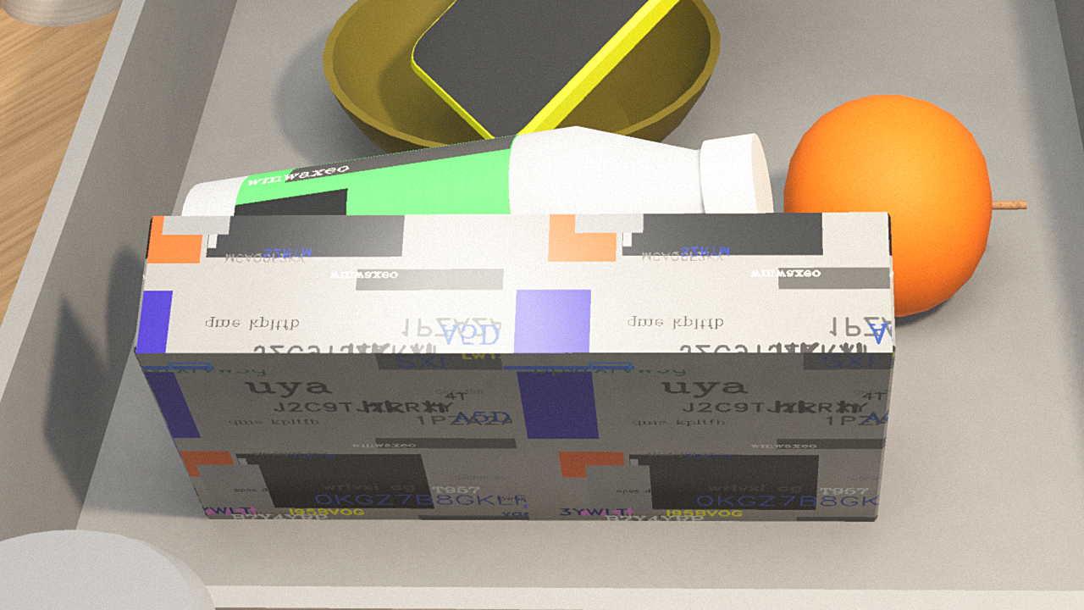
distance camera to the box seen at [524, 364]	61.0 cm.
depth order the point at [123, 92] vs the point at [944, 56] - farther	The point at [944, 56].
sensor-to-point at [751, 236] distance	61.5 cm.
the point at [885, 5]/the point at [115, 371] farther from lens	The point at [885, 5].
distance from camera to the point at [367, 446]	65.2 cm.
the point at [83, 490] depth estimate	70.2 cm.
